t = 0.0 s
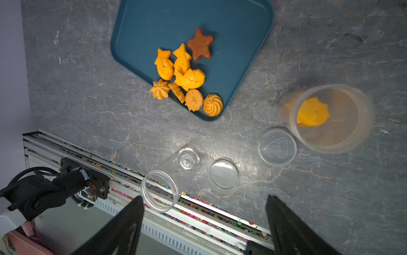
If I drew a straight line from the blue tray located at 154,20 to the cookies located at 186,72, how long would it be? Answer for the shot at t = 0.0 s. 5.4 inches
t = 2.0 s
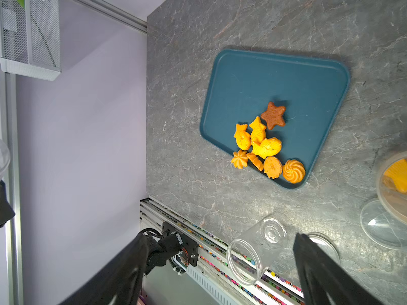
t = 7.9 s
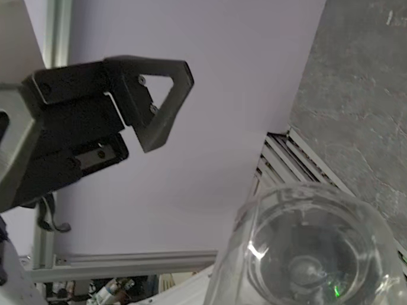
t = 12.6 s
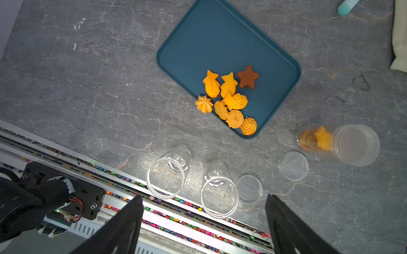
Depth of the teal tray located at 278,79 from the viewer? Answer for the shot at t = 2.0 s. 12.8 inches
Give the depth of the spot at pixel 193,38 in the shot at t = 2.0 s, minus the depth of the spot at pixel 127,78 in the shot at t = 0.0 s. 6.3 inches
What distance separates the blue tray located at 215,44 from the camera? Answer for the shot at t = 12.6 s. 14.0 inches
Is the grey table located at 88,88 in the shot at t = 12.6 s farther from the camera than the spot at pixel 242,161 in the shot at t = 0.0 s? yep
